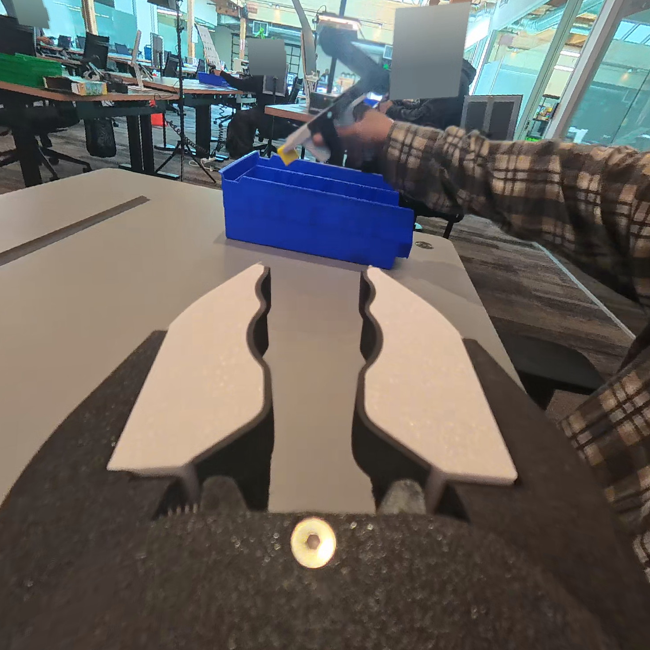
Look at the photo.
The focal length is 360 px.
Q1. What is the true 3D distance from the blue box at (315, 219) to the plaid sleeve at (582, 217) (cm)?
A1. approx. 32.8 cm

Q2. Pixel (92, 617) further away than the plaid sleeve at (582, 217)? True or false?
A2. false

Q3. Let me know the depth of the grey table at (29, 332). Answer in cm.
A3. approx. 31.1 cm

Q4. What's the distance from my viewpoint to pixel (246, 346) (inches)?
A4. approx. 3.5 in

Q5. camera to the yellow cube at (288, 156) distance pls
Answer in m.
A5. approx. 0.542 m

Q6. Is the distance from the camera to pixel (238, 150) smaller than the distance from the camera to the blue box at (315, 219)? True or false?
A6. false

